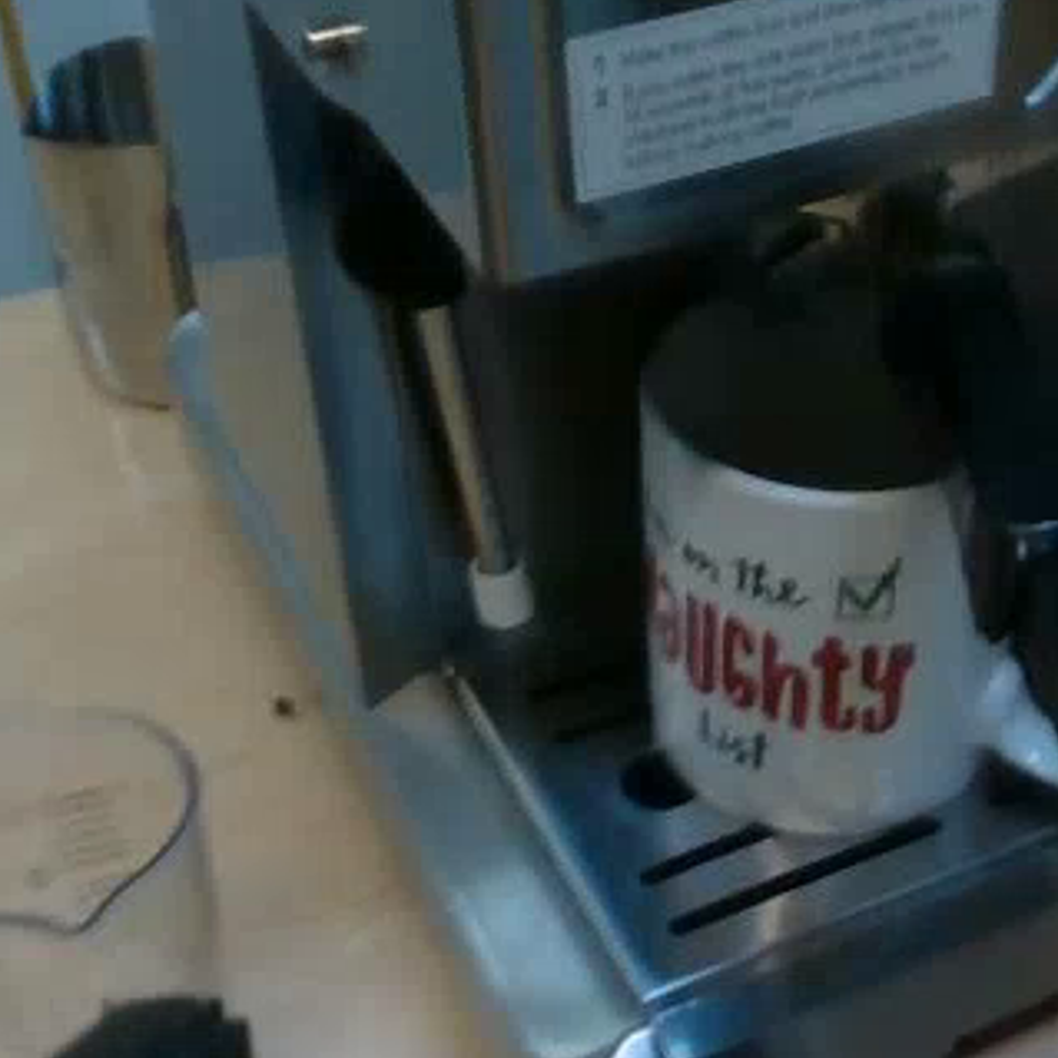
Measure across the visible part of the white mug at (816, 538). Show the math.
True span ≈ 10.2 cm
Edge pixels: (779, 368), (879, 828)
Apparent span = √((879 − 779)² + (828 − 368)²) = 471 px
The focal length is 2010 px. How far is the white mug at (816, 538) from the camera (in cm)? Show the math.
Distance from the camera = focal length × true span / apparent span = 2010 × 10.2 / 471 = 43.5 cm
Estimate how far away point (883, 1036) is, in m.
0.422
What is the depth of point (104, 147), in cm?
57.5
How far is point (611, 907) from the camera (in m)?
0.420
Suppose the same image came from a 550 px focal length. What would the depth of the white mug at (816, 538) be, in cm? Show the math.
Distance from the camera = focal length × true span / apparent span = 550 × 10.2 / 471 = 11.9 cm
